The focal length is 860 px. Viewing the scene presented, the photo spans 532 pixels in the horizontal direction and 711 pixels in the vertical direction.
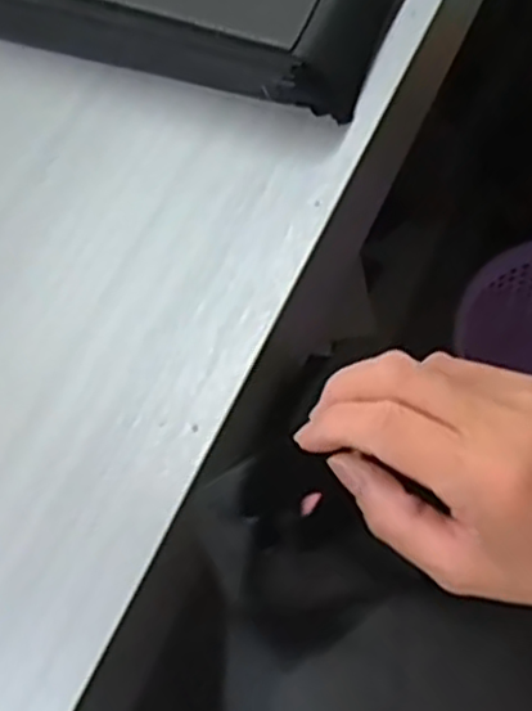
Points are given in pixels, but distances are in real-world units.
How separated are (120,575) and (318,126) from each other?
28.4cm

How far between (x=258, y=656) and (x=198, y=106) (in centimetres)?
34.3

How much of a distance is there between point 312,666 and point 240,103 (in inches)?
13.68

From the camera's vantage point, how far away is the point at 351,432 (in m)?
0.307

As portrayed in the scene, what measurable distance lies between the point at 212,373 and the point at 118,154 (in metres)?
0.159

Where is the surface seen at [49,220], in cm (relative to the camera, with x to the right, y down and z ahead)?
(-12.9, -8.1, 52.2)

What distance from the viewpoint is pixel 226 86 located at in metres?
0.534

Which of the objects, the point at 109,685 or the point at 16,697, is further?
the point at 109,685

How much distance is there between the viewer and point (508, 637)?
1.103ft

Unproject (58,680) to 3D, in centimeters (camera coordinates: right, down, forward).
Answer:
(-9.6, 15.1, 41.3)

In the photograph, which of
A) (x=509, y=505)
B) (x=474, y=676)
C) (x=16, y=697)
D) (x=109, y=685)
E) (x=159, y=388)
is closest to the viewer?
(x=509, y=505)

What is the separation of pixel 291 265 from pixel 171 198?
86mm

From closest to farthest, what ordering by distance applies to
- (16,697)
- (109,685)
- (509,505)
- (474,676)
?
1. (509,505)
2. (474,676)
3. (16,697)
4. (109,685)

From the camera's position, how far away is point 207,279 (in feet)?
1.611

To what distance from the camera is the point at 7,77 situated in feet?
1.840

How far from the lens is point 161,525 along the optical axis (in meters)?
0.439

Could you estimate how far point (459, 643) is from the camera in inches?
12.88

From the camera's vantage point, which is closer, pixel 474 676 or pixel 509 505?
pixel 509 505

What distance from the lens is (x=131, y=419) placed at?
1.520ft

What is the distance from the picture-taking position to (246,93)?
0.529 meters

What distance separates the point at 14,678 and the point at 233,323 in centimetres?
20.5

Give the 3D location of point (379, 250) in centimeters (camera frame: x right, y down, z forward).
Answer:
(14.5, -13.5, 109.5)

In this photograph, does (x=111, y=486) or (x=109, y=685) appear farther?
(x=109, y=685)
